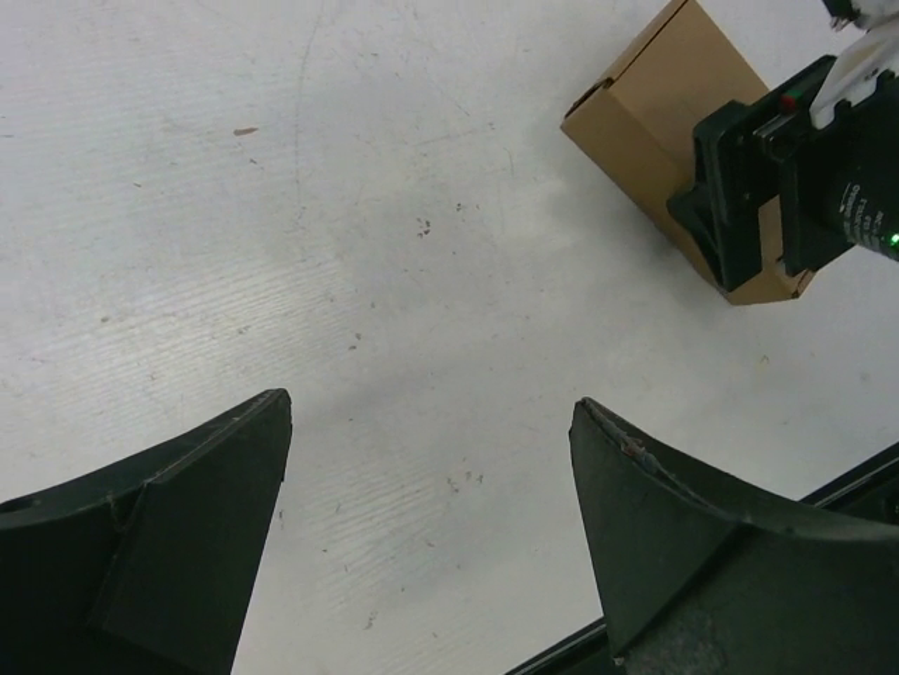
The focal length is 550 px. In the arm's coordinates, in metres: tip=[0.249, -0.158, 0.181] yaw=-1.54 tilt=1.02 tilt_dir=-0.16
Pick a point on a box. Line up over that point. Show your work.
Box: at (635, 120)
Spot straight below the gripper: (350, 403)
Offset right in the image ≈ 0.151 m
Offset up in the image ≈ 0.163 m
Image right, in the arm's axes = (cos(yaw), sin(yaw)) = (cos(-1.54), sin(-1.54)) = (0.031, -1.000)
Image up, in the arm's axes = (-sin(yaw), cos(yaw)) = (1.000, 0.031)
Move = offset right × image right + offset up × image up = 0.151 × (0.031, -1.000) + 0.163 × (1.000, 0.031) = (0.168, -0.146) m
Goal = tip + move = (0.249, -0.158) + (0.168, -0.146) = (0.417, -0.304) m
Length of the move = √(0.168² + (-0.146)²) = 0.223 m
Lined up before the move (within 0.02 m)? 0.223 ≥ 0.02, so no
